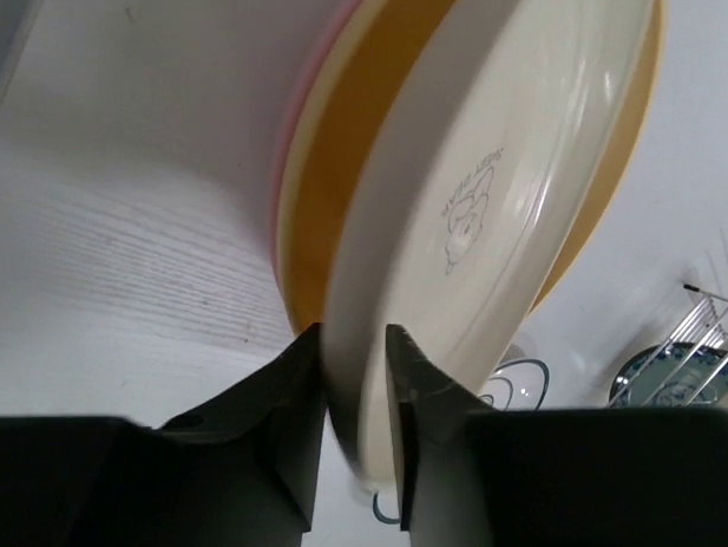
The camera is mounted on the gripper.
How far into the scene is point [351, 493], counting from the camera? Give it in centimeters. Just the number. 34.3
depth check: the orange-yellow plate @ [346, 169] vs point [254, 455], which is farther orange-yellow plate @ [346, 169]
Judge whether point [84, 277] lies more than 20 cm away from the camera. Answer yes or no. No
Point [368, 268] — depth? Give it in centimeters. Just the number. 10.3
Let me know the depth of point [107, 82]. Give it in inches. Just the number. 4.8
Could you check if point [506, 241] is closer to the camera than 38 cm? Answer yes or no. Yes
